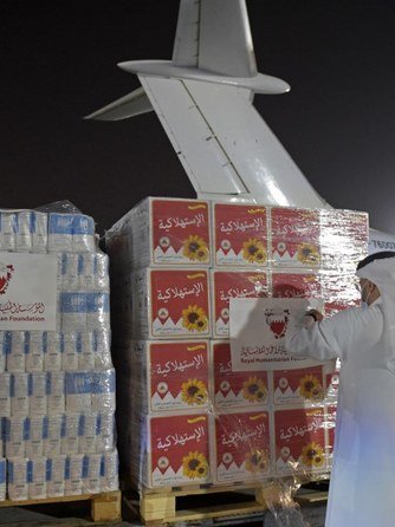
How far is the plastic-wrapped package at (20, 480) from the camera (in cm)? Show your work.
Edge pixels: (19, 459), (18, 501)
Real size ≈ 27.8 cm
Size in the image = sqrt((19 - 18)^2 + (501 - 459)^2) = 42 px
Focal length ≈ 550 px
Distance from the camera = focal length * real size / size in the image = 550 * 27.8 / 42 = 364.0 cm
